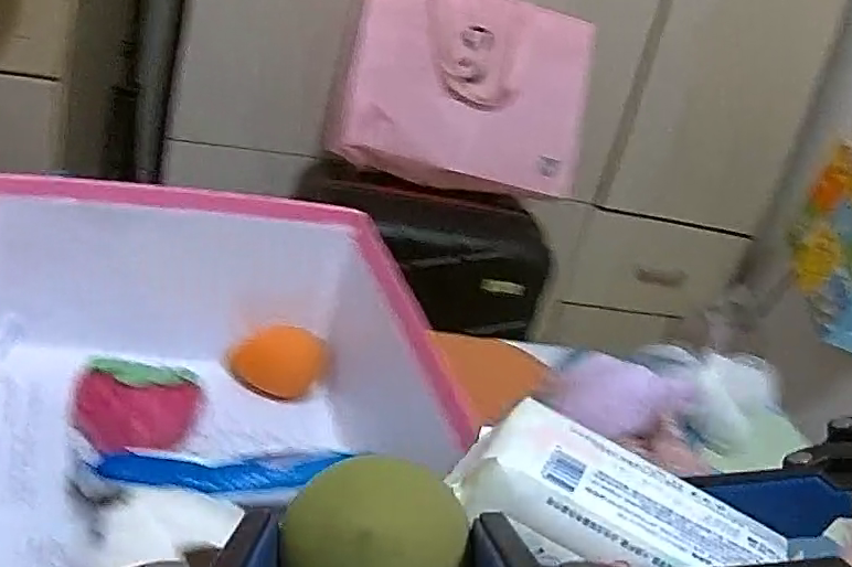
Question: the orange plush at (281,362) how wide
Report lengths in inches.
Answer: 2.0 in

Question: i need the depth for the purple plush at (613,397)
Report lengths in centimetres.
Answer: 44.7 cm

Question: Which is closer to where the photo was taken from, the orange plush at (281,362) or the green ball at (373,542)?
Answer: the green ball

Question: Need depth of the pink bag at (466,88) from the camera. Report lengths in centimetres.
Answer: 102.4 cm

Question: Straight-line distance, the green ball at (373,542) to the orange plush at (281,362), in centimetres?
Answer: 31.1 cm

